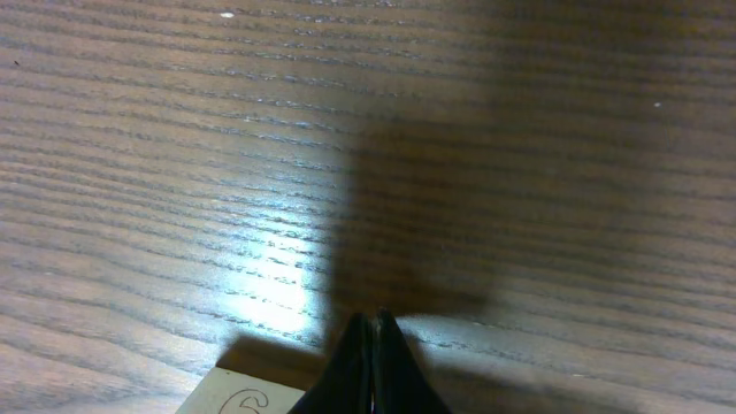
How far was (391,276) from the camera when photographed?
10.2cm

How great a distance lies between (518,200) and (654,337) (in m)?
0.051

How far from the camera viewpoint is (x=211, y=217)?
104mm

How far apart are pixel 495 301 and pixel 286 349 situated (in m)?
0.061

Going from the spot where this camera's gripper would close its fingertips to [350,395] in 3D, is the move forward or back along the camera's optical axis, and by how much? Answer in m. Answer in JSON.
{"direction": "back", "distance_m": 0.037}

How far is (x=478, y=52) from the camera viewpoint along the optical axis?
8.9cm

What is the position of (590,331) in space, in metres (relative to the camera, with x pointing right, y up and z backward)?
(0.060, -0.034, -0.098)

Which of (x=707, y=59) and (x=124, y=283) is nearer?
(x=707, y=59)

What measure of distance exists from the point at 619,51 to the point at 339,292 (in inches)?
3.59

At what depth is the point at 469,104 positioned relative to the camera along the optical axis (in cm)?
9.2

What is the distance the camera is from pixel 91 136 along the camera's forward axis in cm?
10.4

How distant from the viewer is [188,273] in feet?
0.355

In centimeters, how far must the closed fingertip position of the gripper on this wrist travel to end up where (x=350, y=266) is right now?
2.0

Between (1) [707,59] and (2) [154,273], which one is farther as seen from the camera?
(2) [154,273]

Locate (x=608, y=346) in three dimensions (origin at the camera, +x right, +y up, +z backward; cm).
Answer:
(6.5, -3.8, -9.8)

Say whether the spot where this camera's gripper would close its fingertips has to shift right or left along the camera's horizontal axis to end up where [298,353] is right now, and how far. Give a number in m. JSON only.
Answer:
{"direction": "left", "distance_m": 0.019}

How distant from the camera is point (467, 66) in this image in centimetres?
9.0

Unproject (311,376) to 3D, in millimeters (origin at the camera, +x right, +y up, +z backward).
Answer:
(-16, -51, -110)

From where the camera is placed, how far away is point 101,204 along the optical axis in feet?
0.352

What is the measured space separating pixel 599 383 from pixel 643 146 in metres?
0.064

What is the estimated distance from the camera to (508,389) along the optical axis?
0.340 feet

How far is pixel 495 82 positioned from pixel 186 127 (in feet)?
0.265

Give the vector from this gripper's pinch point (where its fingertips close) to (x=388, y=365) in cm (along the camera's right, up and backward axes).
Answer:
(0.4, 0.7, 2.9)

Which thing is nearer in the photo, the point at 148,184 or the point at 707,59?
the point at 707,59

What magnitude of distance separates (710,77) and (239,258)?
12.4cm
